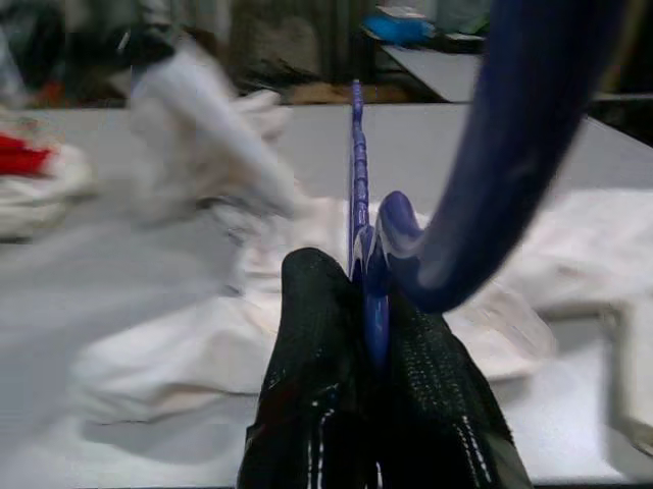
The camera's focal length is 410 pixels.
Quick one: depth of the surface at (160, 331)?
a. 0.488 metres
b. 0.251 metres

b.

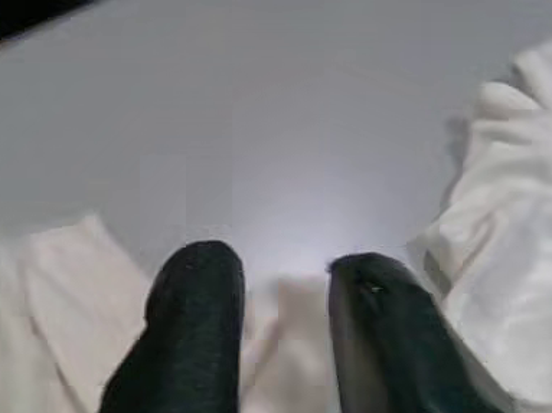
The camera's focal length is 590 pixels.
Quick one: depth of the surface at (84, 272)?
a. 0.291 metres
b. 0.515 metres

a.

